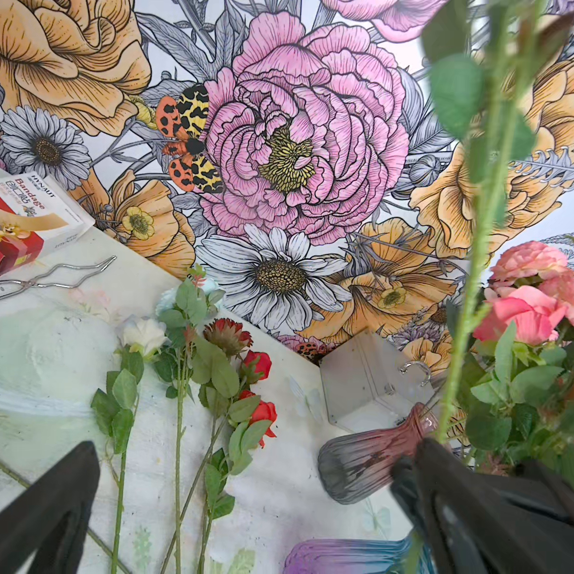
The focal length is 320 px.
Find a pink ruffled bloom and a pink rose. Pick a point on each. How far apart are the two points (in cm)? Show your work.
Pink ruffled bloom: pixel (307, 138), depth ≈ 49.4 cm
Pink rose: pixel (527, 307), depth ≈ 33.2 cm
Difference in the image plane ≈ 30.7 cm
Depth difference = 49.4 − 33.2 = 16.2 cm
Straight-line distance = √(difference in the image plane² + depth difference²) = √(30.7² + 16.2²) = 34.7 cm
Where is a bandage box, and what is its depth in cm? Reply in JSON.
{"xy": [14, 218], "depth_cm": 41.3}
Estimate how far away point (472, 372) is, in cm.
36.8
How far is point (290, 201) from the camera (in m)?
0.56
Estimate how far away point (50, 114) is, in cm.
46.2
